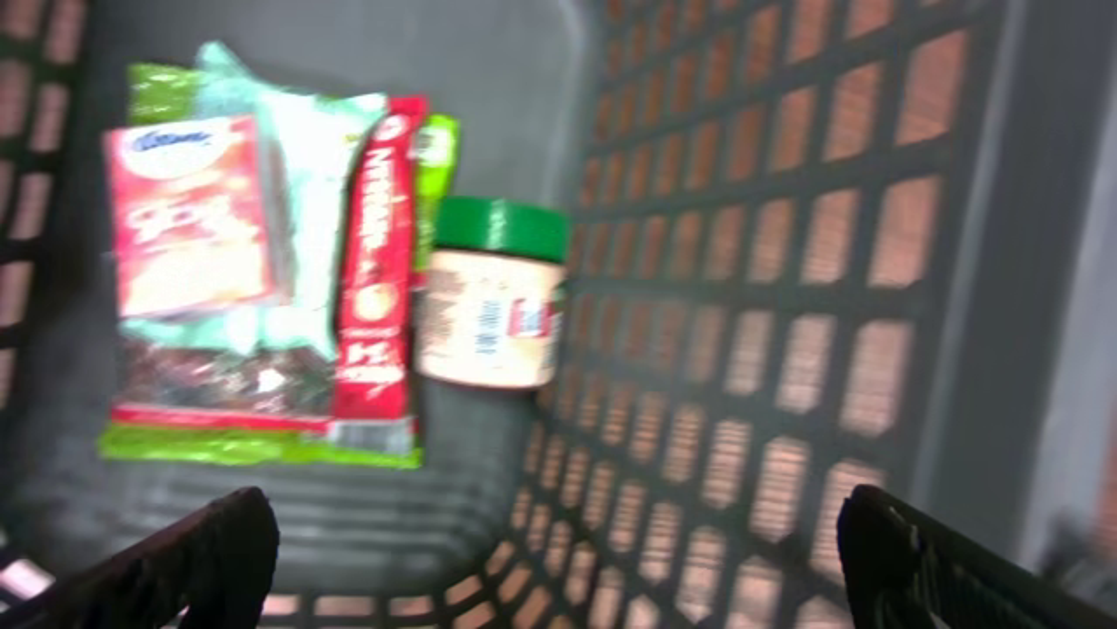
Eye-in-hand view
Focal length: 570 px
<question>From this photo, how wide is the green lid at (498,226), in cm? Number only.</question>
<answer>2.3</answer>
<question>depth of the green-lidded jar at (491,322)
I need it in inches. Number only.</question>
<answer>9.7</answer>
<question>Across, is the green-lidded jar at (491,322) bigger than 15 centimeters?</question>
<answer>Nope.</answer>
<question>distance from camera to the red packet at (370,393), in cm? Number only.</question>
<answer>25.3</answer>
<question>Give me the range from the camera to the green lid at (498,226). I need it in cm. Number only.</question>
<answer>24.8</answer>
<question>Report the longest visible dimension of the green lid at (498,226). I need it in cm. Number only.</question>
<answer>6.1</answer>
